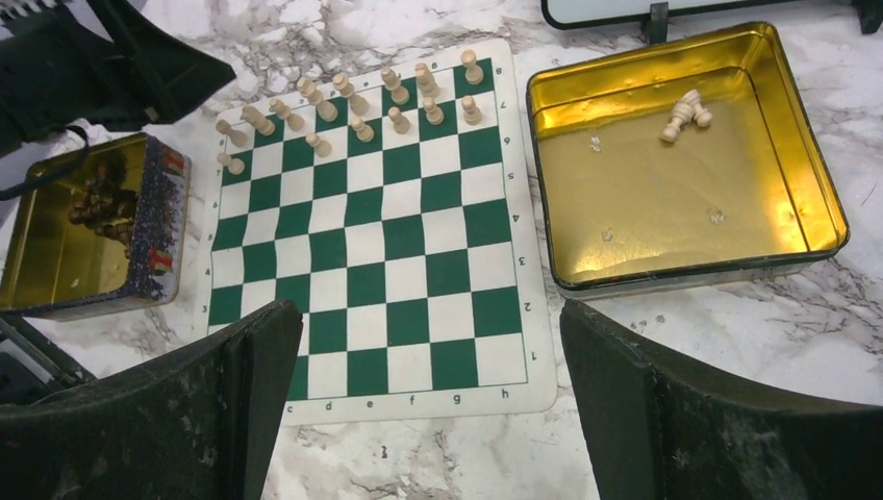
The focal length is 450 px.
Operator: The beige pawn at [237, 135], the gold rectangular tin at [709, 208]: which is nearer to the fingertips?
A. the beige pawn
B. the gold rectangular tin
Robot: B
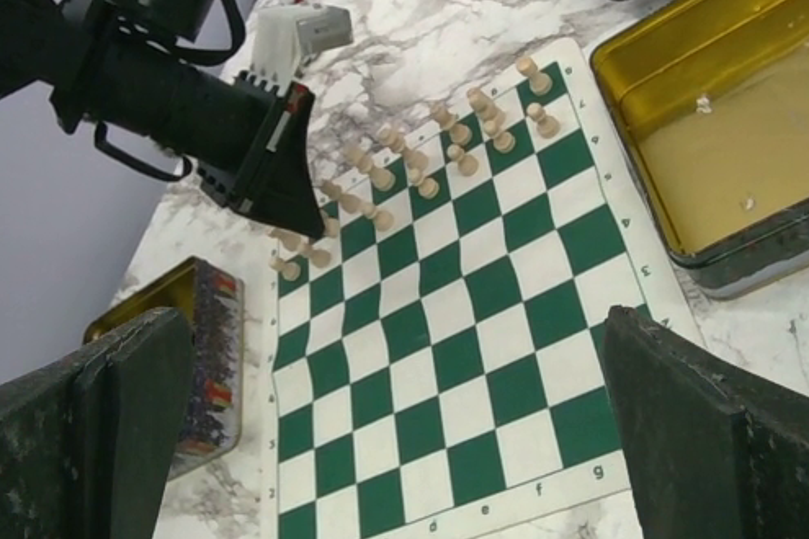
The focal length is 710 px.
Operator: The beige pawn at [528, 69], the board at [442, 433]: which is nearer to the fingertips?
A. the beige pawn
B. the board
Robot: B
